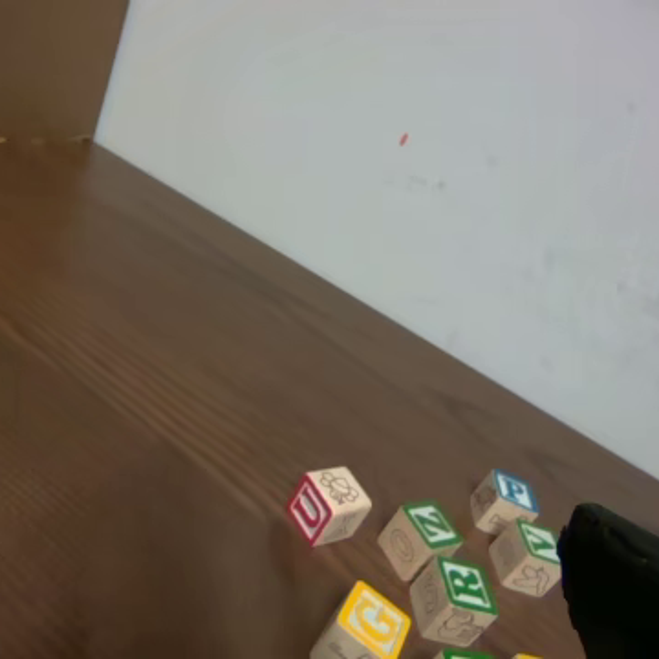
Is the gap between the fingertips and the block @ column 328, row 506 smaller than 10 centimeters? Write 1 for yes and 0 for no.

0

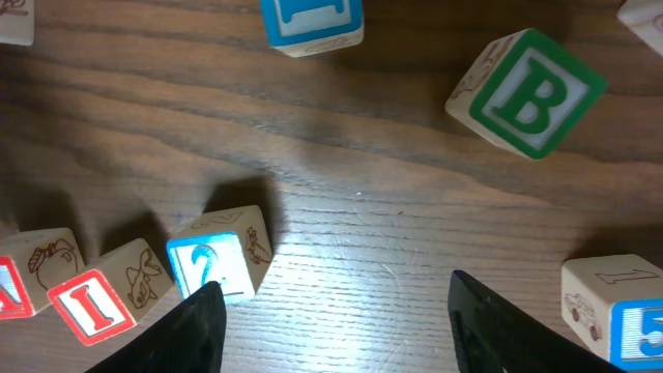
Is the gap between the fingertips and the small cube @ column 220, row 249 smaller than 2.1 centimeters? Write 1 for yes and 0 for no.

0

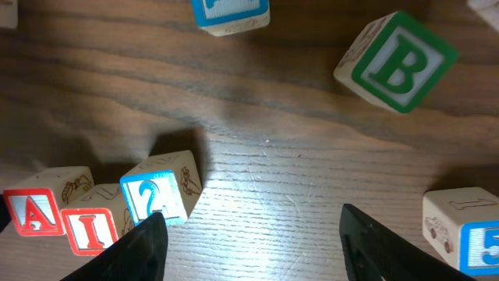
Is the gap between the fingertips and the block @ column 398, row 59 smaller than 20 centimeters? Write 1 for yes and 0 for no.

1

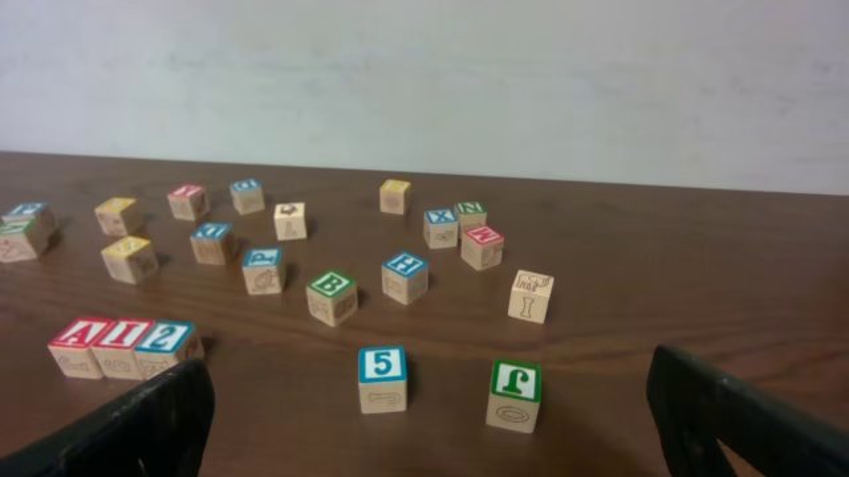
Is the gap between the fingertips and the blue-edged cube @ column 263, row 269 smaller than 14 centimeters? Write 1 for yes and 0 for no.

0

